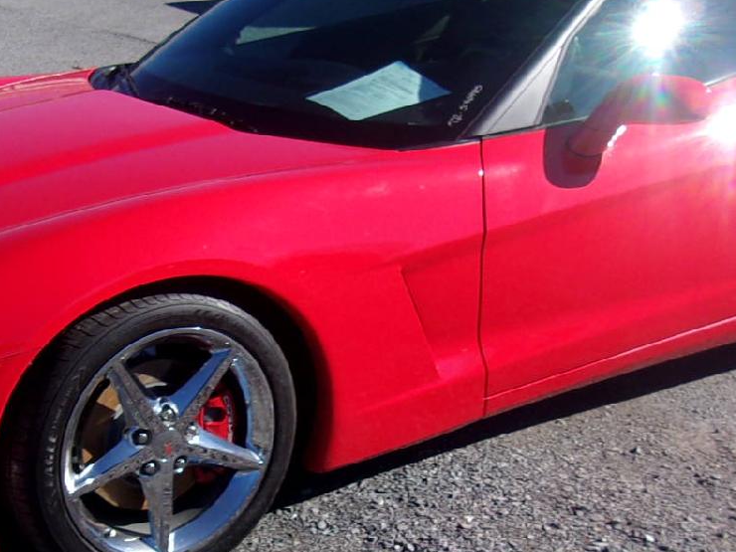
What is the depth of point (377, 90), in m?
3.75
